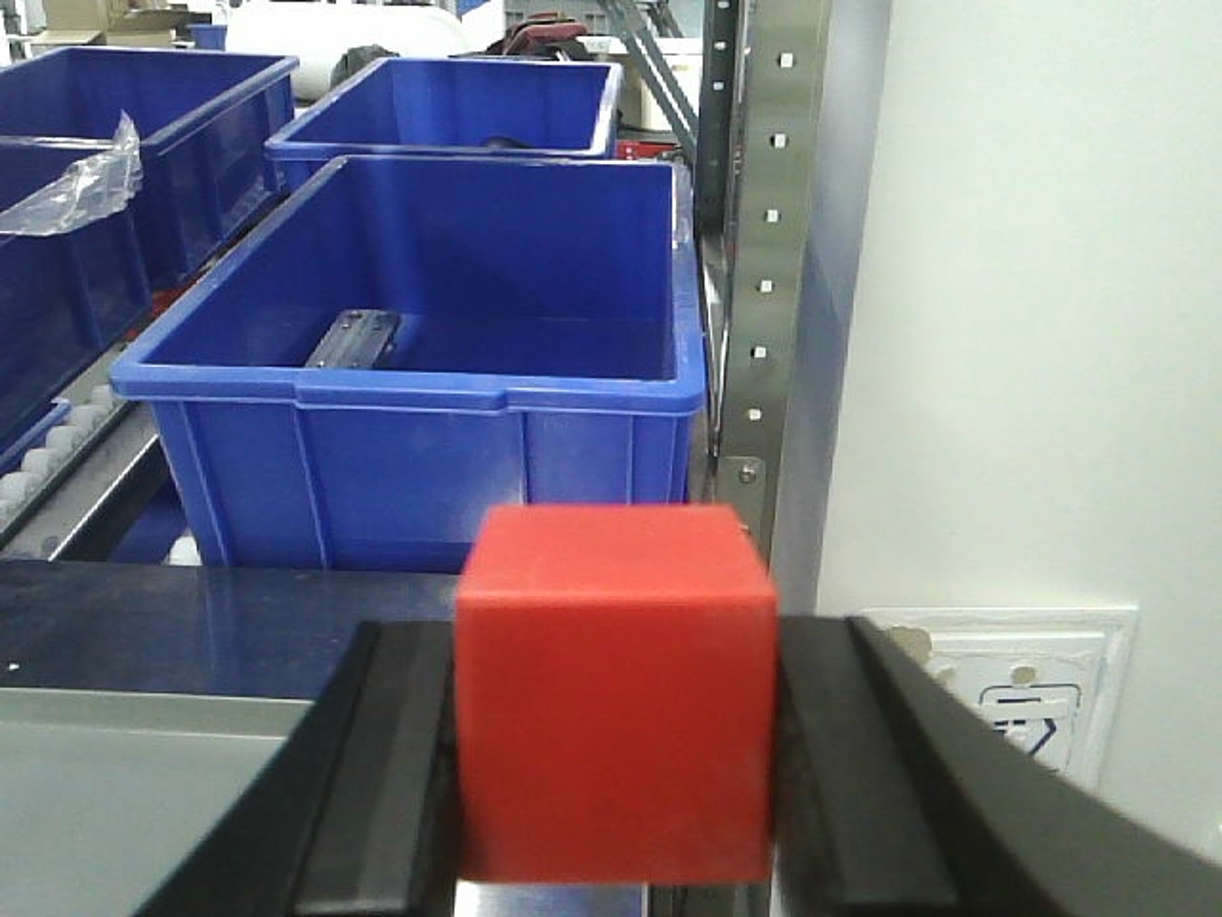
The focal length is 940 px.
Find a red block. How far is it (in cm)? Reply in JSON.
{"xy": [617, 629], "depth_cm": 9.7}
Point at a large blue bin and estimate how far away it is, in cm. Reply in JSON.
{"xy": [472, 106], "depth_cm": 129.0}
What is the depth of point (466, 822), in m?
0.098
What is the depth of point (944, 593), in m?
0.810
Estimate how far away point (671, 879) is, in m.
0.106
